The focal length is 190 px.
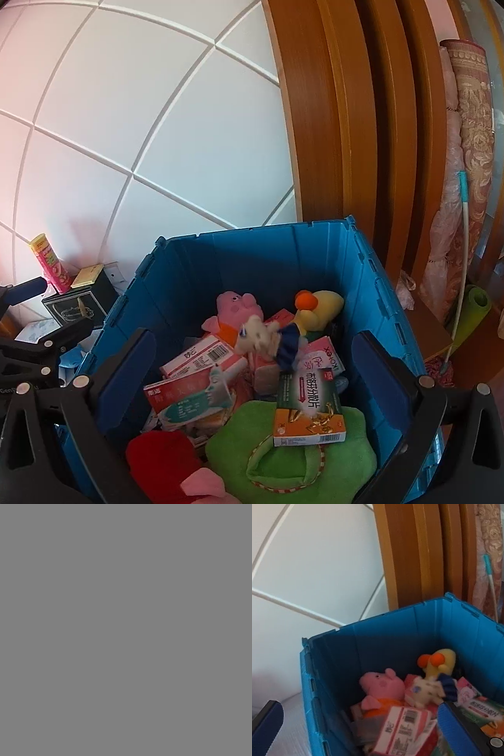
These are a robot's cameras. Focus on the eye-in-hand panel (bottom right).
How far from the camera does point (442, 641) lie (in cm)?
54.4

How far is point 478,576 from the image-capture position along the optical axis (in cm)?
82.3

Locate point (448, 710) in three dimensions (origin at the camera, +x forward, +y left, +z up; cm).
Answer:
(9.7, -4.2, -4.6)

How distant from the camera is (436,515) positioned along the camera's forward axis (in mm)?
529

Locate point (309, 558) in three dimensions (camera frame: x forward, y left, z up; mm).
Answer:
(513, 201, 221)

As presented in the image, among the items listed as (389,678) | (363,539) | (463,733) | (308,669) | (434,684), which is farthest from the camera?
(363,539)

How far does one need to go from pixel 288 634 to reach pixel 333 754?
0.467m

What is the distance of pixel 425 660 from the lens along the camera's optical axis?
0.517m

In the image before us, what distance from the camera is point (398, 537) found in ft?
1.742

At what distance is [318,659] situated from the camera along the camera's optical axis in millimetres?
395

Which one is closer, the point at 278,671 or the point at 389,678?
the point at 389,678

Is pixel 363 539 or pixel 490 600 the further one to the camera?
pixel 490 600

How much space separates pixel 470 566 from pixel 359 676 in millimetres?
688

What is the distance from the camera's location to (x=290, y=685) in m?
0.624

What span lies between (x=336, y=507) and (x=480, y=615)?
0.512 m

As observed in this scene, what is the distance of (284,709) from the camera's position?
58.8cm

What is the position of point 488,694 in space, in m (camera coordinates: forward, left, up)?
(0.390, -0.279, -0.152)

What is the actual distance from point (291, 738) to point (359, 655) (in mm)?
361

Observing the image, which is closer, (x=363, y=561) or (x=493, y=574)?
(x=363, y=561)

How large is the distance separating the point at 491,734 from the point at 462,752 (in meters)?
0.253

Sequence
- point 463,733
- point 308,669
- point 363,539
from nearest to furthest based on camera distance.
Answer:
point 463,733 < point 308,669 < point 363,539

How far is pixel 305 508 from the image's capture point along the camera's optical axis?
0.441 meters

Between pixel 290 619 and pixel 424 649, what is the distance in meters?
0.422
